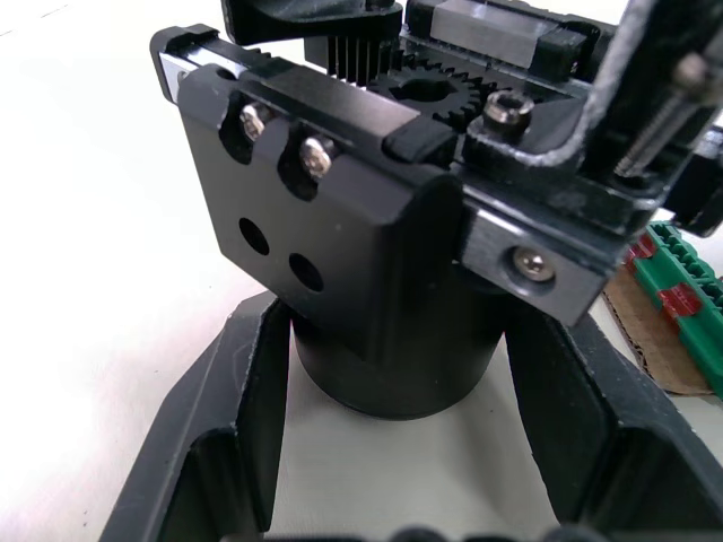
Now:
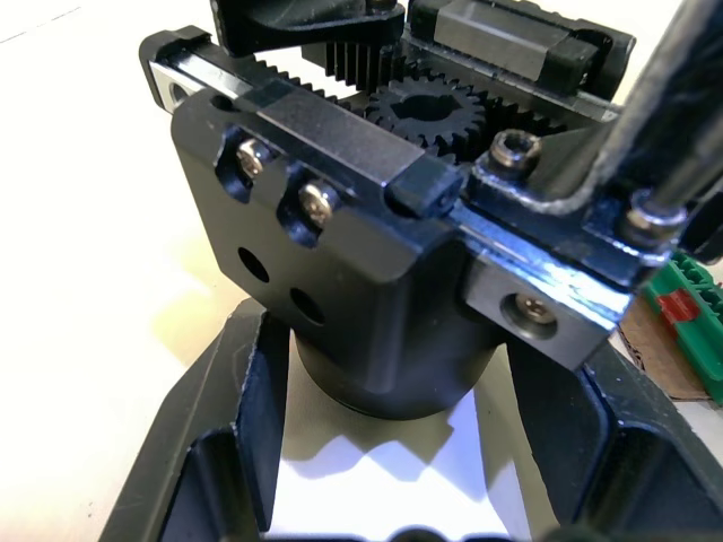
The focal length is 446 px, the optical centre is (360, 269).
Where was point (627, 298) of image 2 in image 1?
moved
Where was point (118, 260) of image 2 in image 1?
[111, 261]
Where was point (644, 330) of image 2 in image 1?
[645, 325]
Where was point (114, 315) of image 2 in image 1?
[108, 318]
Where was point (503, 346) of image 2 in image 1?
[502, 339]
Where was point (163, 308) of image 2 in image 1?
[158, 310]
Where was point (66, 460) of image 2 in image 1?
[60, 467]
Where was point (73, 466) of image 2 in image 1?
[68, 474]
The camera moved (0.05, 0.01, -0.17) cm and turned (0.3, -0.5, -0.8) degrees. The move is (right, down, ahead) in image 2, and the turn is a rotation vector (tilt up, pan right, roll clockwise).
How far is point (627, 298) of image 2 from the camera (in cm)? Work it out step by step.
Same point in image 1: it moved, so can't triangulate
Depth by eye ≈ 4.7 cm
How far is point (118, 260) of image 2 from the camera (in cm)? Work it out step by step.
Same point in image 1: (111, 261)
Lens distortion: small
With the camera's turn undone = (111, 261) rotated by (-0.3, 0.5, 0.8) degrees = (116, 260)
Disparity in x = 116 − 118 = -2 px, too small to triangulate
Depth by eye ≈ 11.9 cm
